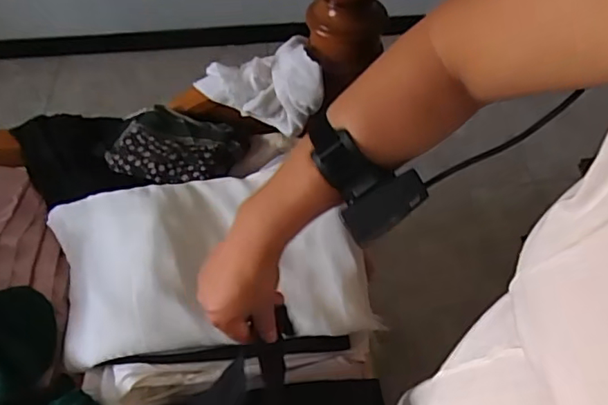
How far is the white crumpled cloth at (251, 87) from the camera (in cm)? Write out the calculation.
Edge pixels: (193, 86), (323, 86)
Physical size ≈ 21.1 cm
Size in the image = 323 - 193 = 130 px
Focal length ≈ 550 px
Distance = focal length × physical size / size in the image = 550 × 21.1 / 130 = 89.3 cm
